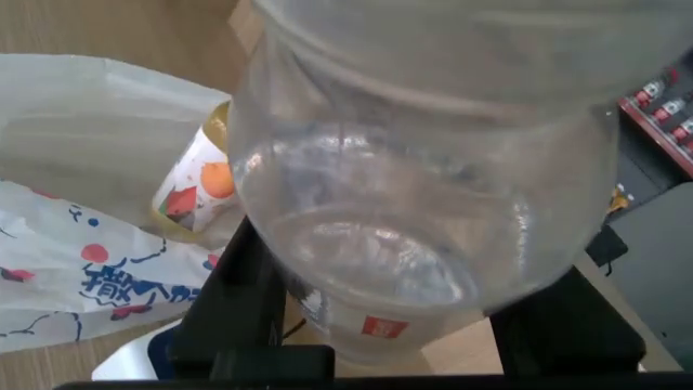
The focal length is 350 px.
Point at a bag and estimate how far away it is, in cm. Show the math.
Location: (102, 118)
Edge pixels: (121, 63), (121, 329)
Size in the image = 329 - 63 = 266 px
True size: about 22.2 cm
Depth = focal length * true size / size in the image = 350 * 22.2 / 266 = 29.2 cm
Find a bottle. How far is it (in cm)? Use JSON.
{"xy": [193, 196], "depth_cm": 33.4}
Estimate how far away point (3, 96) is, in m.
0.254
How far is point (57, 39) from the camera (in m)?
0.412
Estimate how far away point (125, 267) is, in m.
0.221
